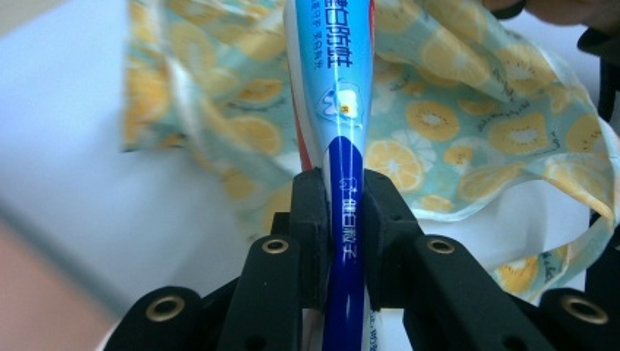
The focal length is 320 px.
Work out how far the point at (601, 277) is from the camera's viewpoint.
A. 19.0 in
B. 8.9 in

B.

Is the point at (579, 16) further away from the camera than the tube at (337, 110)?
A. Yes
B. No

A.

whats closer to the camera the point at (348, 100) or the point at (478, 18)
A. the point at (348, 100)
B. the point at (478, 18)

A.

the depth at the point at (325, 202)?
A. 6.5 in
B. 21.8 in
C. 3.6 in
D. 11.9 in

C.

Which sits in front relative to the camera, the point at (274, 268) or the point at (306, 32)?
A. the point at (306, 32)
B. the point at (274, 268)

B.

